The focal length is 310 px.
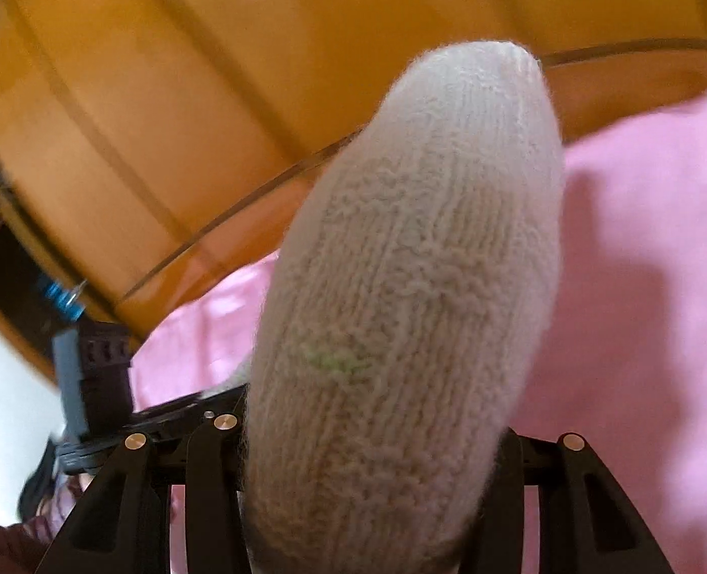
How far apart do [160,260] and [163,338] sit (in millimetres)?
230

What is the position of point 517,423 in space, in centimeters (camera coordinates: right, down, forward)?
(13.0, 10.7, 20.4)

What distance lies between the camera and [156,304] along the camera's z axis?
39.61 inches

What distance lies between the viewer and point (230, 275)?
713mm

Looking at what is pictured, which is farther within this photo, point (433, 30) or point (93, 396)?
point (433, 30)

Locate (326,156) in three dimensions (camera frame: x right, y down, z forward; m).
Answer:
(-0.044, -0.213, 0.477)

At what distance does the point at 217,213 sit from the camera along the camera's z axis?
0.621 m

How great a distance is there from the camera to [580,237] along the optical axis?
9.95 inches

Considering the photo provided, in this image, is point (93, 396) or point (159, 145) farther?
point (159, 145)

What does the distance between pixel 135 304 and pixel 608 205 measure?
1435 mm

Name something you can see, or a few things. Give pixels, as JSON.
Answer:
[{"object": "garment", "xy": [430, 253]}, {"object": "pink sheet", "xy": [658, 253]}]

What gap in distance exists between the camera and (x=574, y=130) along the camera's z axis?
33.3 centimetres

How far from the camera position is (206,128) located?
0.462 metres

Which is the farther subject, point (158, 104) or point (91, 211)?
point (91, 211)

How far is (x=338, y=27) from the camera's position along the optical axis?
0.304 meters

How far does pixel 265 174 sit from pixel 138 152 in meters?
0.321

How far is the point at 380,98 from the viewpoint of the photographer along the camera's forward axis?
0.382 meters

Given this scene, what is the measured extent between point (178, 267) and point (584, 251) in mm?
922
